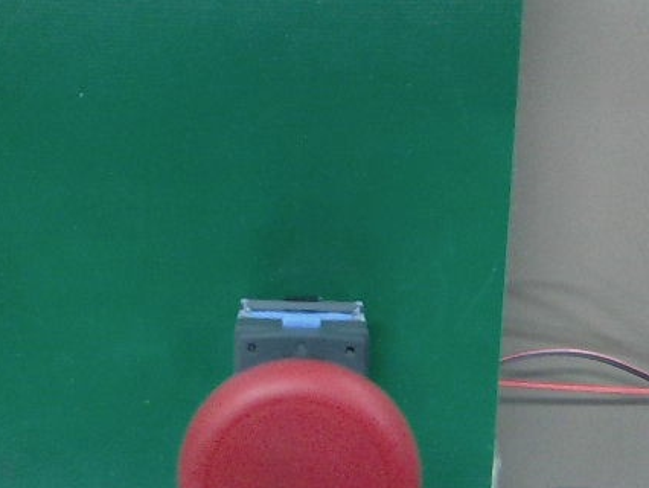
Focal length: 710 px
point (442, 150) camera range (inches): 7.0
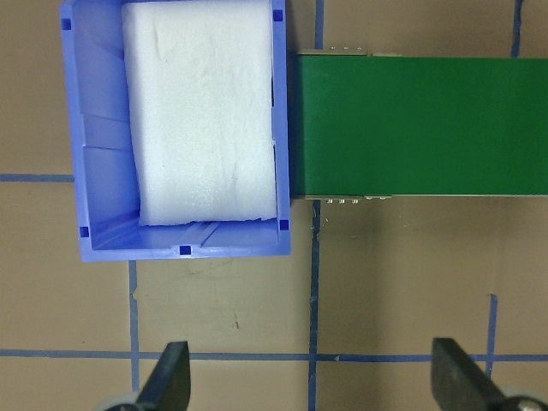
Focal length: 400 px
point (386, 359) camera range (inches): 21.2
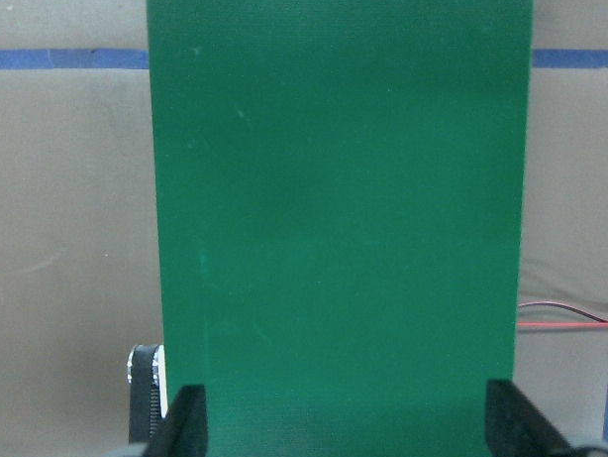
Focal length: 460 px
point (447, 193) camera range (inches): 7.3
